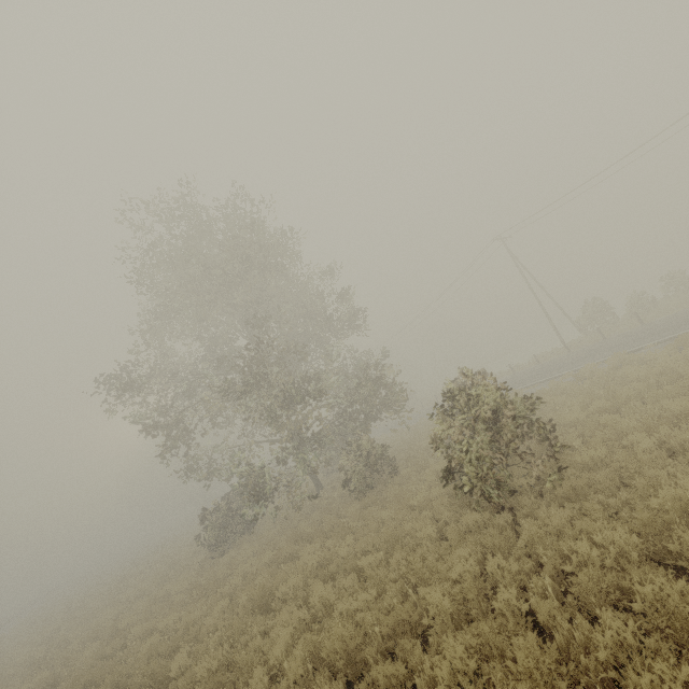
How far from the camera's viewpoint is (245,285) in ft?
65.3

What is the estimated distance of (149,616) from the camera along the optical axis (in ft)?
43.2

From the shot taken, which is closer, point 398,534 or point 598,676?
point 598,676

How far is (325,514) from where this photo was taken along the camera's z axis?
15.0 m

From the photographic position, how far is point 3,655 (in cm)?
2031

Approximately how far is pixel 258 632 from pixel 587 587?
739 centimetres

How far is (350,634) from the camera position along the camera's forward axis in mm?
6215

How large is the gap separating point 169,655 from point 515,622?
31.8ft

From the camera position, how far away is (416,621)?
6.08 m

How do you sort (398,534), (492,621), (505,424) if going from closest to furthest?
(492,621) → (505,424) → (398,534)

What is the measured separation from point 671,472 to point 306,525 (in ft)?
42.7

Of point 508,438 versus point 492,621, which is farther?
point 508,438

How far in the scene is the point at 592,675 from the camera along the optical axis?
377cm

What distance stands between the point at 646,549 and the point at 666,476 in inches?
65.7

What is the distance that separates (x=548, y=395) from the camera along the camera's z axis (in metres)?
15.2

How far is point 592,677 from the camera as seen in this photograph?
12.3 feet

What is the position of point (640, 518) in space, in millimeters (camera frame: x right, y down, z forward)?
(4185, 2462, 4879)

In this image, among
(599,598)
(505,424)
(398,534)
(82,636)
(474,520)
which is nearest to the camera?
(599,598)

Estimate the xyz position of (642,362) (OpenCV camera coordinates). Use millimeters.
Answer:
(12239, 730, 14164)
